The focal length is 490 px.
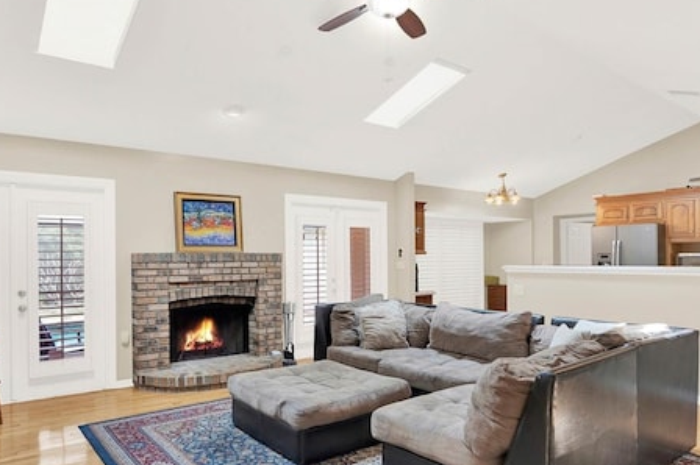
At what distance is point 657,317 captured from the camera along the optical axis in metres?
4.73

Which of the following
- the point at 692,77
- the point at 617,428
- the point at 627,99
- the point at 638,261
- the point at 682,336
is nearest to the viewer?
the point at 617,428

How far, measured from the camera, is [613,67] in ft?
16.9

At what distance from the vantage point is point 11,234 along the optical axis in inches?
171

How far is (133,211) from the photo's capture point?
5.01 m

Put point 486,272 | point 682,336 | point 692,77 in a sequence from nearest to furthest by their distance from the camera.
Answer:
1. point 682,336
2. point 692,77
3. point 486,272

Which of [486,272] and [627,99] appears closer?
[627,99]

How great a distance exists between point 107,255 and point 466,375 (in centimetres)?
361

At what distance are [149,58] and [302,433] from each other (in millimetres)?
2960

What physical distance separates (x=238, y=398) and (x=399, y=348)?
5.37ft

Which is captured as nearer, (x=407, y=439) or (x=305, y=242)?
(x=407, y=439)

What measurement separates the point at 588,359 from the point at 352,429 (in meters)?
1.56

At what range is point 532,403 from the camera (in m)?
2.08

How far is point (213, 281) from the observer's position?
5424 mm

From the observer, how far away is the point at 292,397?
3.10 metres

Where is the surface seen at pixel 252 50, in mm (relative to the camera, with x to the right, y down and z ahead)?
(-776, -1423, 3917)

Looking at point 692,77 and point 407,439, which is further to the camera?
point 692,77

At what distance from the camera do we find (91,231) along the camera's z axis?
188 inches

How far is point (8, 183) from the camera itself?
436 cm

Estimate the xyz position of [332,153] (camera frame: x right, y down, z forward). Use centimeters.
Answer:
(-23, -95, 603)

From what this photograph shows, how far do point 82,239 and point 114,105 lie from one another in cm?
139

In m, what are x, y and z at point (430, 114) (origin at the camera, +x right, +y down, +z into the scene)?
(0.88, -1.30, 5.58)

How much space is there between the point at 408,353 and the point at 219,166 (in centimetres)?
305
